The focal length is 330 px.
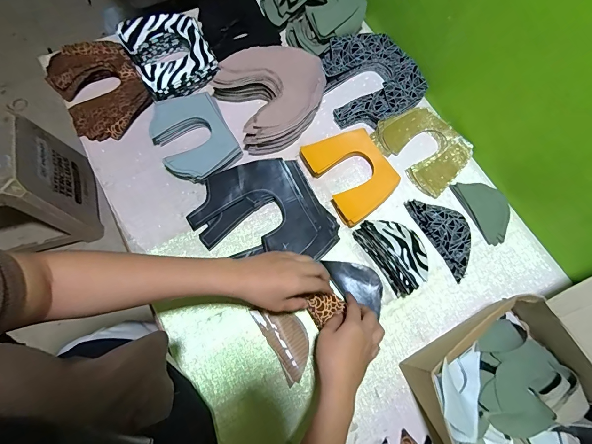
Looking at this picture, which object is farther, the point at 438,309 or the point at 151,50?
the point at 151,50

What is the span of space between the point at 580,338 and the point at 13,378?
0.556 metres

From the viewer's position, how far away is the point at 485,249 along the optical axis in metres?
0.551

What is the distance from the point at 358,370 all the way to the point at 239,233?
10.76 inches

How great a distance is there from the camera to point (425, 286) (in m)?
0.539

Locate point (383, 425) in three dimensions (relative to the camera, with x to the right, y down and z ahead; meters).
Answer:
(0.122, 0.281, 0.474)

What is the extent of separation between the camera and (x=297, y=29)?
2.032 feet

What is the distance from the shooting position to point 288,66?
576 mm

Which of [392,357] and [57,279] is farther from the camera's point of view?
[392,357]

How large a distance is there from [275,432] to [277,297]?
0.637ft

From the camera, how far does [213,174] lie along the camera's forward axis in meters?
0.551

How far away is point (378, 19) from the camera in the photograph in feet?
2.158

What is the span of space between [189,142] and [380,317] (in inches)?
17.28

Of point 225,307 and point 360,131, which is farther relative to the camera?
point 360,131

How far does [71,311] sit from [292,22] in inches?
23.57

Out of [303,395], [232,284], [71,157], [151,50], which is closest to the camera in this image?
[232,284]

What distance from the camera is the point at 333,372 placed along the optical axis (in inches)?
15.63

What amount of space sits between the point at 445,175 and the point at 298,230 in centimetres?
28.1

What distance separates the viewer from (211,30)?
63.6 cm

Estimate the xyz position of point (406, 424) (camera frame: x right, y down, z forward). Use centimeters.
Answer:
(15.4, 28.0, 47.4)

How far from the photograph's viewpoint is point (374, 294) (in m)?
0.517

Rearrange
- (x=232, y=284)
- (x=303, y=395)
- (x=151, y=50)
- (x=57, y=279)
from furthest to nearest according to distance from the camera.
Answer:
(x=151, y=50), (x=303, y=395), (x=232, y=284), (x=57, y=279)

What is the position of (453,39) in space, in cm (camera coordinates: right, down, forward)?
(26.3, -30.4, 52.6)
